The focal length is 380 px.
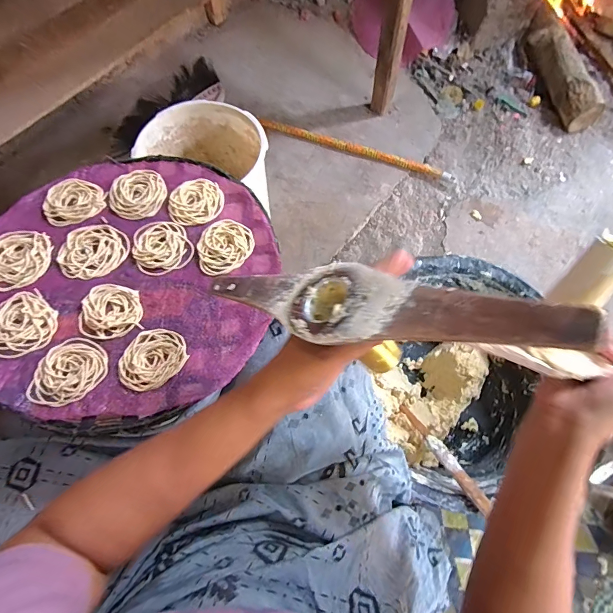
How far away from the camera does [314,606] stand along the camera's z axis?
0.345 metres

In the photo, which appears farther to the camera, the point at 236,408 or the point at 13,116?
the point at 13,116

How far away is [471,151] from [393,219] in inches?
12.96

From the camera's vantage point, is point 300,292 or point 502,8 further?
point 502,8

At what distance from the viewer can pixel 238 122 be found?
2.535 ft

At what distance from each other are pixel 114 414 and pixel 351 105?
3.433ft

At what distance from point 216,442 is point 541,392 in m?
0.294

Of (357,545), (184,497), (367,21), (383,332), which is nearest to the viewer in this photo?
(383,332)

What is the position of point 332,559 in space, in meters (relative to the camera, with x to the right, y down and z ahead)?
(0.027, 0.249, 0.371)

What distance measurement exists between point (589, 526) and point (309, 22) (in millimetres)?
1543

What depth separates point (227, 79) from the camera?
3.917ft

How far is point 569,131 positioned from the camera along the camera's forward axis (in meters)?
1.023

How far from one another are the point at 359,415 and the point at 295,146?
2.666ft

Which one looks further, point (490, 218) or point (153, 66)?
point (153, 66)

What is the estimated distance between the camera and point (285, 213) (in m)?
0.937

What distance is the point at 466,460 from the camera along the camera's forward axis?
0.707 m

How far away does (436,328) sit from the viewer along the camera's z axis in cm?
20.5

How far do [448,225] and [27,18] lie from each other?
37.38 inches

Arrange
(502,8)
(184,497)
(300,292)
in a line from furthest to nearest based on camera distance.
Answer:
(502,8) > (184,497) > (300,292)

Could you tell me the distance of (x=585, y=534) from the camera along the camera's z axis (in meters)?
0.633

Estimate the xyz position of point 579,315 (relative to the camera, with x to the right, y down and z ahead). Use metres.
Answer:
(0.124, 0.004, 0.164)

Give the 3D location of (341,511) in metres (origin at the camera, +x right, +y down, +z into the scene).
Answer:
(0.042, 0.236, 0.433)

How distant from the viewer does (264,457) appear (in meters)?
0.452
